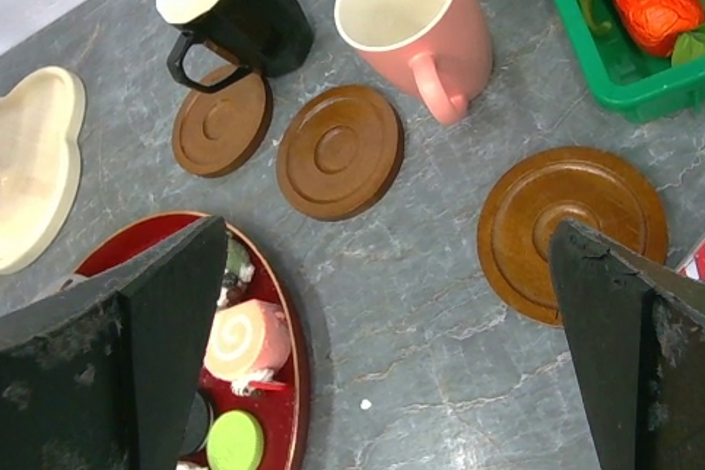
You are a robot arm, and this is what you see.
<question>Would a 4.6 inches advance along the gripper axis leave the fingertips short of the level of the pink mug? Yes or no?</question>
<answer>Yes.</answer>
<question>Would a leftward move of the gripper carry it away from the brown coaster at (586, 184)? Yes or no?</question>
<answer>Yes.</answer>
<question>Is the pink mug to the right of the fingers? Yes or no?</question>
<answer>Yes.</answer>
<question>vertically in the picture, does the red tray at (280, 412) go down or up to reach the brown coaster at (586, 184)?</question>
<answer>Up.</answer>
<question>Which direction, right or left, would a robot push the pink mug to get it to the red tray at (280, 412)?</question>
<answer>Left.</answer>
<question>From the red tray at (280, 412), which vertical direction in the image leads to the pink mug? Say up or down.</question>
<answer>Up.</answer>
